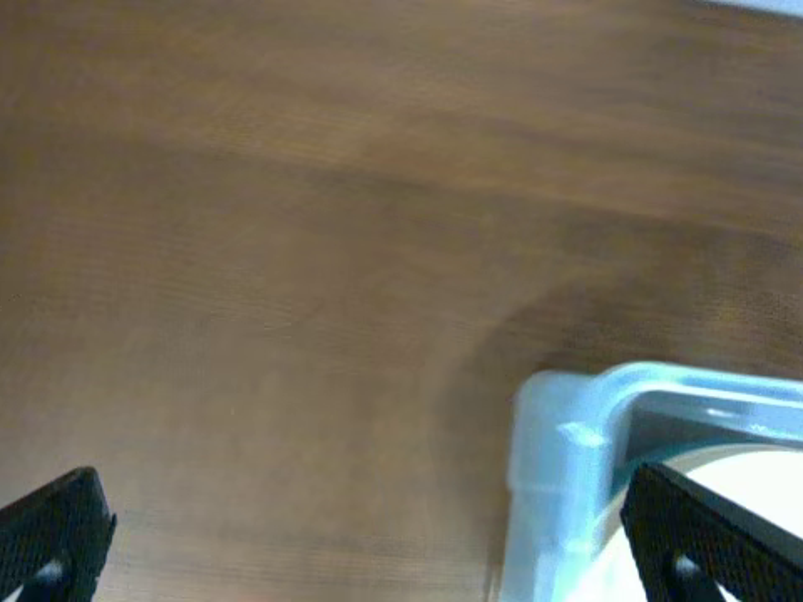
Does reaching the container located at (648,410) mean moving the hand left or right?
right
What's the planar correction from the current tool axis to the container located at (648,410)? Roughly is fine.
right by 17 cm, down by 14 cm
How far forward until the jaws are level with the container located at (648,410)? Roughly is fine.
21 cm
